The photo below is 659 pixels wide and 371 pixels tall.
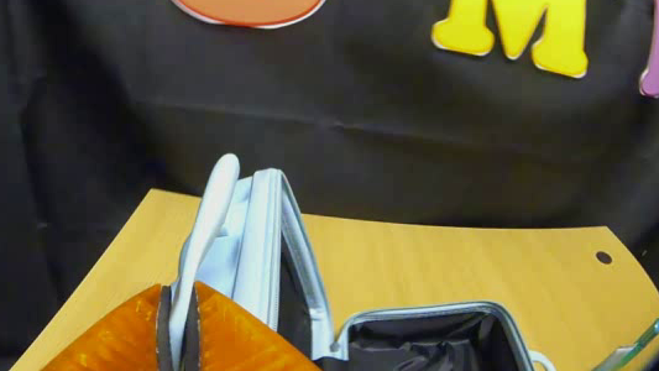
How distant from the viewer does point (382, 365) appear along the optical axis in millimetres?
391

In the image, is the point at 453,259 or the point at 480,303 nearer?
the point at 480,303

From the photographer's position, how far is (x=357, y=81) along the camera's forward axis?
591mm

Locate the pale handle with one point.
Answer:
[204,231]

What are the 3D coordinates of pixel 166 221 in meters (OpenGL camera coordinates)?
(-0.242, -0.068, -0.561)

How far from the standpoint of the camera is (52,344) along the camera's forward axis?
0.304m

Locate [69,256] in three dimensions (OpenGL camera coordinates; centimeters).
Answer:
(-49.4, -18.3, -65.3)

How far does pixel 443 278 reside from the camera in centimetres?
57.5

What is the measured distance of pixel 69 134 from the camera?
569 millimetres

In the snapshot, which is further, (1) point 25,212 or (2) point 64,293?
(2) point 64,293

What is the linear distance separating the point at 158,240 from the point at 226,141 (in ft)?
0.691

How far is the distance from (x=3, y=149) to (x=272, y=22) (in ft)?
1.676

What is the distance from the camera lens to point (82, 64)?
20.35 inches

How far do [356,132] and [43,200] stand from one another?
57.7 centimetres

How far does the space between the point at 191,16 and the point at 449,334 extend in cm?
60.9

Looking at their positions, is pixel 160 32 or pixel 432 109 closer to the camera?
pixel 160 32

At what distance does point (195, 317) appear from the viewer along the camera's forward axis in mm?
115

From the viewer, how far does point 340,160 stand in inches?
25.52
